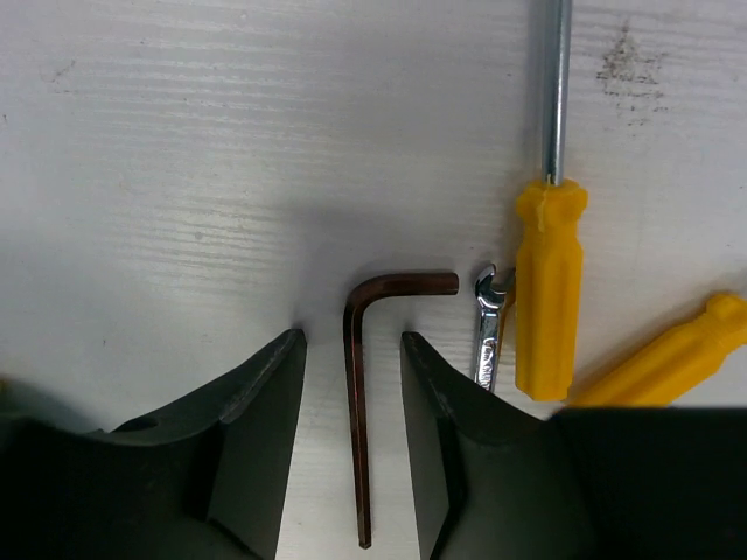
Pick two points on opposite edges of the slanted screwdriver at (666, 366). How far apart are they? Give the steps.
Physical size ≈ 1.8 cm
Edges: (649, 341), (685, 392)
Apparent size = √((685 - 649)² + (392 - 341)²) = 62 px
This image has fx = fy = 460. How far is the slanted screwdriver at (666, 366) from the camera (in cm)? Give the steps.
Depth = focal length × physical size / apparent size = 460 × 1.8 / 62 = 13.4 cm
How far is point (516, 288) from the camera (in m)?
0.129
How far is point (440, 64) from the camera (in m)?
0.104
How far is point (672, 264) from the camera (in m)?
0.133
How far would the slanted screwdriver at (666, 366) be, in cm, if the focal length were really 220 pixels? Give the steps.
Depth = focal length × physical size / apparent size = 220 × 1.8 / 62 = 6.4 cm
